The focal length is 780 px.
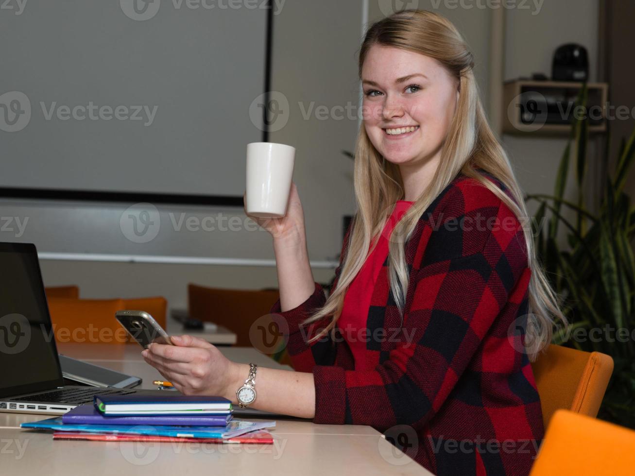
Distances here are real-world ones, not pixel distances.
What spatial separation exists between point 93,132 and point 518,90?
251cm

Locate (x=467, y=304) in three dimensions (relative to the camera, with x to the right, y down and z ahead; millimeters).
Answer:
(233, 103, 1219)

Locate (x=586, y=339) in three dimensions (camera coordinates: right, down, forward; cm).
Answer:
(98, 37, 287)

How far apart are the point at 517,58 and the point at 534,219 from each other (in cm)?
195

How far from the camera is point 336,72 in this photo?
484 cm

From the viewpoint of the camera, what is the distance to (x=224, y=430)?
1.03 meters

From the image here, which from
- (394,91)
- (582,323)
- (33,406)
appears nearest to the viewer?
(33,406)

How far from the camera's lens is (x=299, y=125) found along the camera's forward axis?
481cm

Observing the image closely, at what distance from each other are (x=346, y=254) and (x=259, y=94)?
3287 mm

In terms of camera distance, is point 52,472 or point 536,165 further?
point 536,165

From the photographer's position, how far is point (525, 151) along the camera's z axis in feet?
16.0

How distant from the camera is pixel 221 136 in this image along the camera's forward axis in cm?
478

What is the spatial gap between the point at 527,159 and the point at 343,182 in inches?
45.3

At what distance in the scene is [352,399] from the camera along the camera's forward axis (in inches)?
47.6

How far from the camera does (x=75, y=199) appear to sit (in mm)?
4598

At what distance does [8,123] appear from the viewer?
179 inches

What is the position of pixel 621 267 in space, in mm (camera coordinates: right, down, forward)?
(1110, 109, 2866)

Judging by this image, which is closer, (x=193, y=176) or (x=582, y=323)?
(x=582, y=323)

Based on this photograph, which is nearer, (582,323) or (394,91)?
(394,91)

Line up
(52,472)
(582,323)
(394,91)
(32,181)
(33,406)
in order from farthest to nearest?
(32,181) → (582,323) → (394,91) → (33,406) → (52,472)

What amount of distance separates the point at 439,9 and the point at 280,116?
1.19 m

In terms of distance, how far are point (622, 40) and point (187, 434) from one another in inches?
172

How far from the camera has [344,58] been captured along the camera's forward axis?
4840mm
